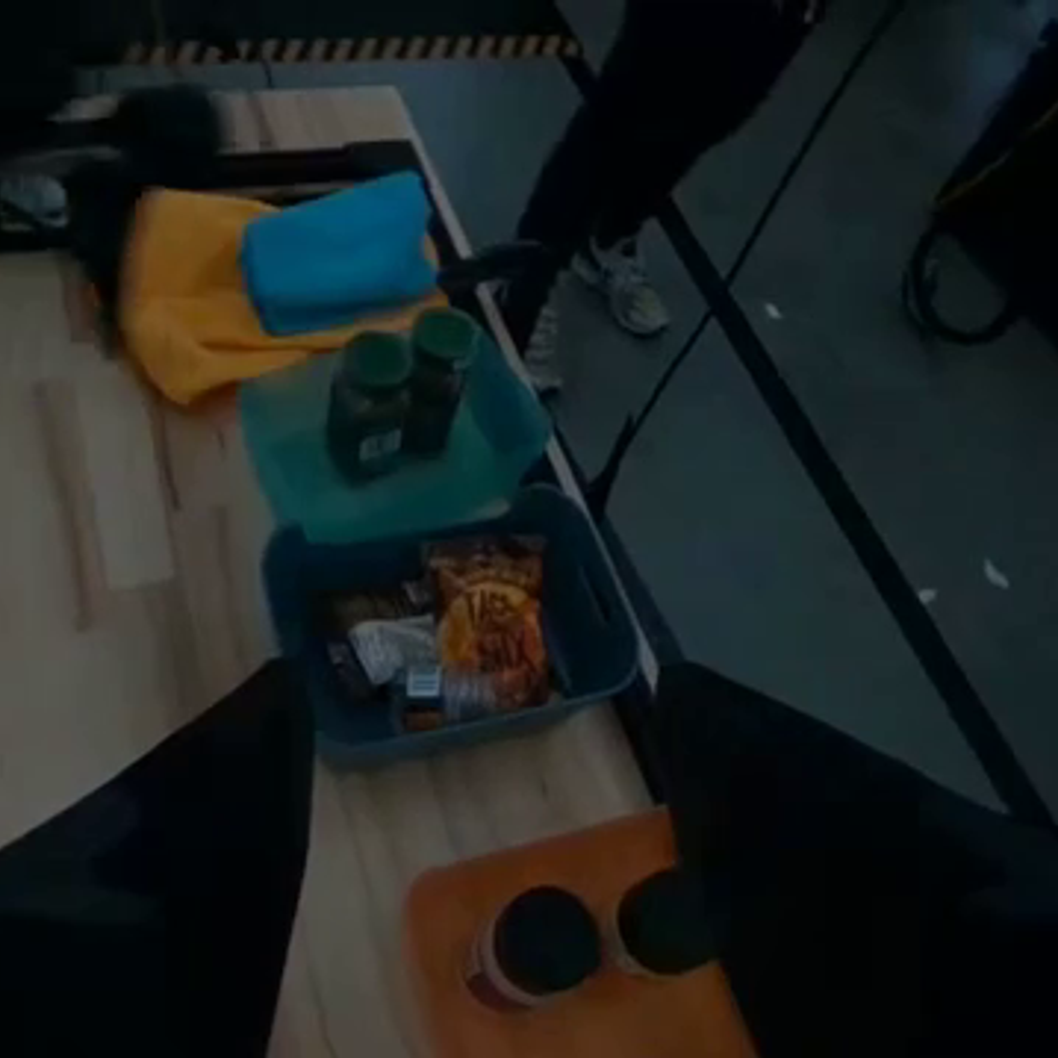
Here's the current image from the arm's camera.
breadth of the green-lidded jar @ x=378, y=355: 5 cm
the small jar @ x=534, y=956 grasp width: 4 cm
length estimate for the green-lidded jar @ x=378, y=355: 10 cm
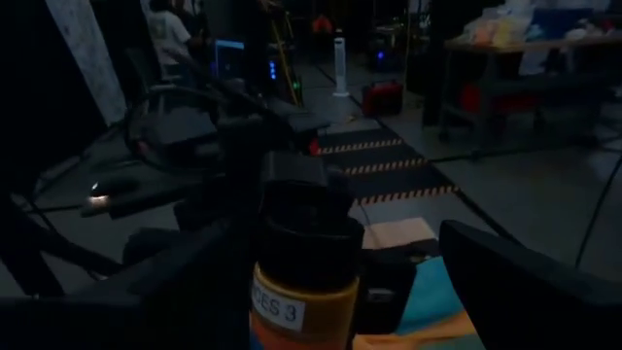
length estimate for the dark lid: 4 cm
